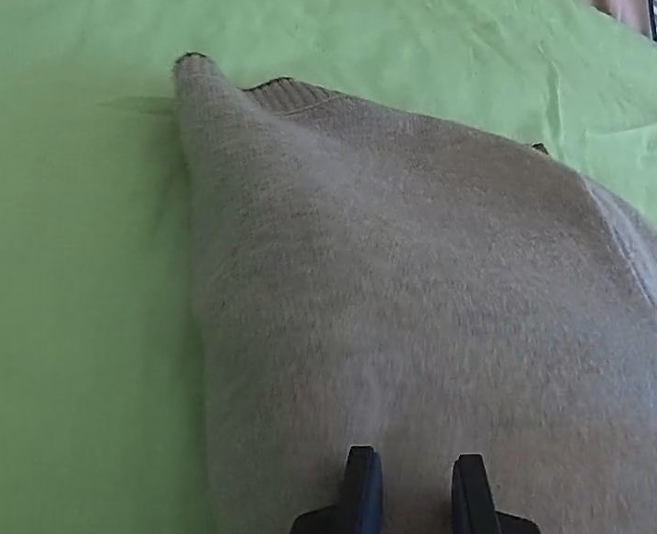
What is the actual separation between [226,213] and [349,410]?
0.253ft

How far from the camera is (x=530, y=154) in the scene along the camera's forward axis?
23.8 cm

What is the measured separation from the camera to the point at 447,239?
18.3 cm

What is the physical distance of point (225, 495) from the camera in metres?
0.128

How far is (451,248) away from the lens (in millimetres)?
179

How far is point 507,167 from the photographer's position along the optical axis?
0.228 meters

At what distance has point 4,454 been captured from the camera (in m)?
0.139

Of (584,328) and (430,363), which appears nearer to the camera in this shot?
(430,363)

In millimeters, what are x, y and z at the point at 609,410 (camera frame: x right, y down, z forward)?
(84, 42, 153)

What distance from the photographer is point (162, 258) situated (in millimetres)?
198

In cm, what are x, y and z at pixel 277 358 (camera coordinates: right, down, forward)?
(-1.3, 2.2, 13.5)

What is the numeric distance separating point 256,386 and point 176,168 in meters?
0.125

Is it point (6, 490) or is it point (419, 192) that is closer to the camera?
point (6, 490)

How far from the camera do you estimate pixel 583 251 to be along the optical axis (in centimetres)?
20.5

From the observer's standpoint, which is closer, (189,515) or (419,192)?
(189,515)

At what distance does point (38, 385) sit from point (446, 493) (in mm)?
122

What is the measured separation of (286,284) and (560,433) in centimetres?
8.4

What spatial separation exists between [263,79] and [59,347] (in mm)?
176

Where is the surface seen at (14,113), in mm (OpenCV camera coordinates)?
(-140, -70, 219)

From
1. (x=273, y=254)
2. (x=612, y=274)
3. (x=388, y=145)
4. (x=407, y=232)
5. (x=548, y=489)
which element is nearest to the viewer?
(x=548, y=489)

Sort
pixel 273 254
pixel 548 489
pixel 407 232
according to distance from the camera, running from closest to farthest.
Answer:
pixel 548 489 → pixel 273 254 → pixel 407 232

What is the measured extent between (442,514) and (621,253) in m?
0.148

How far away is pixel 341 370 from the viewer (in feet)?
0.435
